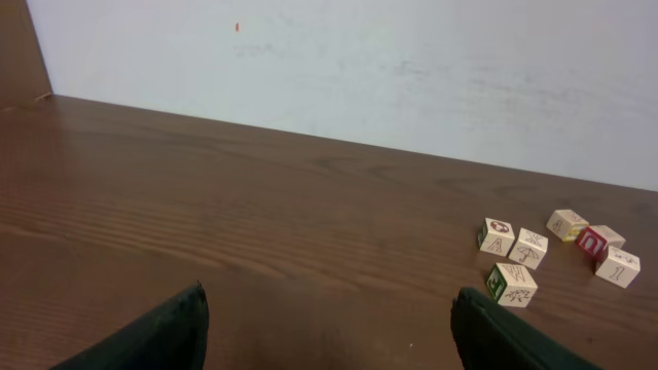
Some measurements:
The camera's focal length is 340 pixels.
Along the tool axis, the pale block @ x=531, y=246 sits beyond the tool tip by 23.0 centimetres.
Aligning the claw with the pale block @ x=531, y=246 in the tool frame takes 22.1 centimetres to the right and 14.9 centimetres down.
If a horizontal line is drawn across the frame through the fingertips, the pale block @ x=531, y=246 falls above it.
